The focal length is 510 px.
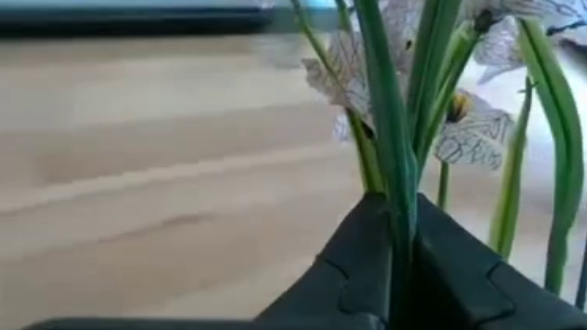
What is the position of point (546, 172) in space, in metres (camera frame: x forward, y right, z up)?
(0.446, 0.229, -0.007)

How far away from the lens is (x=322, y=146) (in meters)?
0.392

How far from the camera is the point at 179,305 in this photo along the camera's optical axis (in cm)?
28.3

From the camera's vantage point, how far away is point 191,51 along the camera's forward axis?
42.1cm

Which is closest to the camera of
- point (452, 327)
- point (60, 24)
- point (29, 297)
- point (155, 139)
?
point (452, 327)

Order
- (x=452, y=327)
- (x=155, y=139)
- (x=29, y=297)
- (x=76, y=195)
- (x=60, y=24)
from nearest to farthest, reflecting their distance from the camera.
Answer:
(x=452, y=327) → (x=29, y=297) → (x=76, y=195) → (x=155, y=139) → (x=60, y=24)

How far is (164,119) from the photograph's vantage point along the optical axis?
0.366 metres

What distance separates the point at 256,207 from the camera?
1.109ft

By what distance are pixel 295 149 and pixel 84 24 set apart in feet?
0.645

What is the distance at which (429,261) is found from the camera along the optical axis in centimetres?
7.3

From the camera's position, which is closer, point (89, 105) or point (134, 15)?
point (89, 105)

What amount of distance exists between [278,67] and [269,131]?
0.268 ft

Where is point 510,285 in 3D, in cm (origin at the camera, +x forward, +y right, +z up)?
(6.4, 2.8, -1.5)

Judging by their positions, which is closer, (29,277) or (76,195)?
(29,277)

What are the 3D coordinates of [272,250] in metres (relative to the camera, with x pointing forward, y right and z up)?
(0.320, -0.012, -0.052)

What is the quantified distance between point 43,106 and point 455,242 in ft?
1.088

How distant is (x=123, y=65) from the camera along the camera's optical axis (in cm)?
39.0

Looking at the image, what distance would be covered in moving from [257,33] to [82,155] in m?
0.203

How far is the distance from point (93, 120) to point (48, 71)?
56mm

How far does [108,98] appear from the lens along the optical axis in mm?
364

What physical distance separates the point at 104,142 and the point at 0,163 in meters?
0.059

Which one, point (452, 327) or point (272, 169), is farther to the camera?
point (272, 169)

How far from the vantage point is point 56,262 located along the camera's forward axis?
281 millimetres
